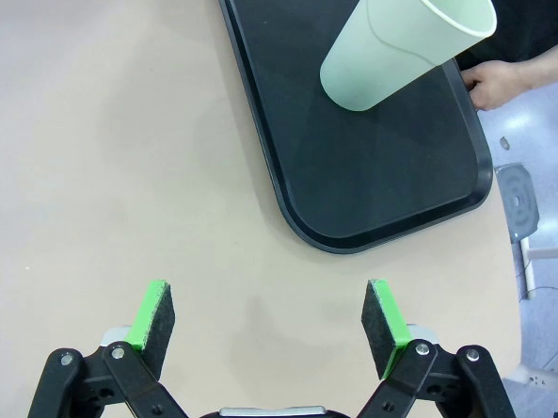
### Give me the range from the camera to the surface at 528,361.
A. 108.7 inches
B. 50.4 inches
B

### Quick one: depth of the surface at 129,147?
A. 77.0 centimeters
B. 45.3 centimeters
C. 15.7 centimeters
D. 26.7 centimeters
D

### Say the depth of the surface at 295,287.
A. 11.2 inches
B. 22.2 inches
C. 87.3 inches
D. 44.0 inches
A

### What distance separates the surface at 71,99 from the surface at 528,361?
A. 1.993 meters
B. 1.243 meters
A

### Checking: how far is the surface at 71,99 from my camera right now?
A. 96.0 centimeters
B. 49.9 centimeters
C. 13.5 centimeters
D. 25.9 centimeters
D

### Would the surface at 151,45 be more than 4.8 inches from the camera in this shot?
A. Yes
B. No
A

